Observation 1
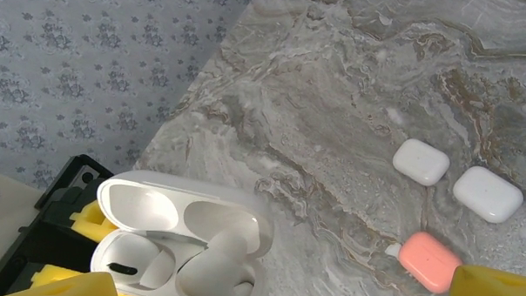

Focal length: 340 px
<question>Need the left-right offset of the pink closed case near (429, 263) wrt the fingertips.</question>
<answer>149 millimeters to the right, more or less.</answer>
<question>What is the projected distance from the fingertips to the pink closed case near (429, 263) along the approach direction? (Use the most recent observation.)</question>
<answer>The pink closed case near (429, 263): 192 millimeters.</answer>
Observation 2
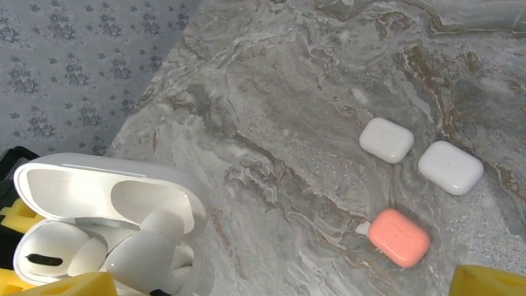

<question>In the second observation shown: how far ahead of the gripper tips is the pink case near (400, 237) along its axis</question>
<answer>Approx. 208 millimeters.</answer>
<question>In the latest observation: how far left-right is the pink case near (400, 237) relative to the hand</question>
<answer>My estimate is 121 millimeters to the right.</answer>
